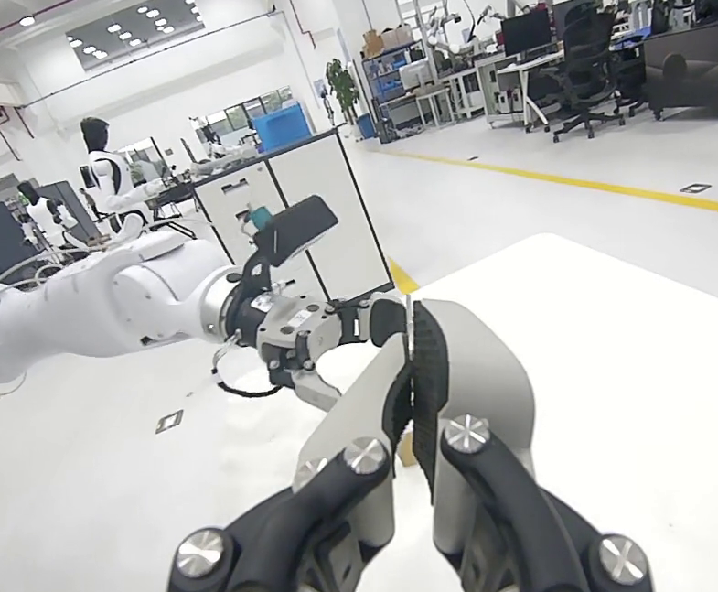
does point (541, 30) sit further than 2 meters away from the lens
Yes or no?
yes

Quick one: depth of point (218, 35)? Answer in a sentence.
Point (218, 35) sits about 6.84 meters away.

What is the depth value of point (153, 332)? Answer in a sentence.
I'd estimate 0.45 meters.

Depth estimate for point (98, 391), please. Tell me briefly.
3.00 meters from the camera.

